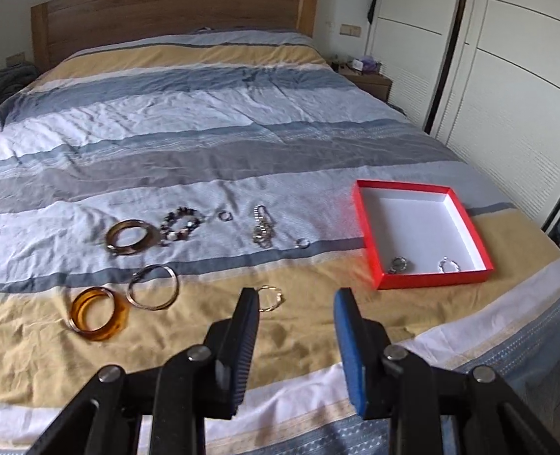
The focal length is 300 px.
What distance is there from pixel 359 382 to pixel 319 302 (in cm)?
31.2

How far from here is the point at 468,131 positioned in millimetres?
1307

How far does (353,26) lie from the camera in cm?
181.0

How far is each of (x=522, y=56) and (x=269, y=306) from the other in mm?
1467

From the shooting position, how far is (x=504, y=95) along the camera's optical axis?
1.023 meters

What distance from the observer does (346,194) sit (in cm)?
54.8

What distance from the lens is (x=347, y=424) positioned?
256 mm

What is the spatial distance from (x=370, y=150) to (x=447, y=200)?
9.08 inches

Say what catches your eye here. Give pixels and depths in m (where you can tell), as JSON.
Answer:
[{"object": "dark beaded bracelet", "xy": [182, 226]}, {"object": "silver chain bracelet", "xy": [263, 227]}, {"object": "thin silver hoop bangle", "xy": [153, 287]}, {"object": "striped duvet", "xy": [203, 122], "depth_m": 0.753}]

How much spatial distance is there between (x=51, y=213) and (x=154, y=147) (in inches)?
11.19

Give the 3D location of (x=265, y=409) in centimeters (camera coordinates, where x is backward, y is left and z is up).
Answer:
(-26.8, 1.7, -18.6)

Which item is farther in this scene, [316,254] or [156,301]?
[316,254]

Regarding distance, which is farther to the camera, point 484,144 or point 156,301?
point 484,144

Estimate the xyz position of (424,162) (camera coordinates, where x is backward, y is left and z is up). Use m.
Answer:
(-0.689, -0.363, 0.164)

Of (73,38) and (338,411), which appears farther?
(73,38)

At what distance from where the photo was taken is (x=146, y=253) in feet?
1.331

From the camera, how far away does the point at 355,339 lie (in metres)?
0.086

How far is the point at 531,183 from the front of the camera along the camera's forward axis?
987 millimetres
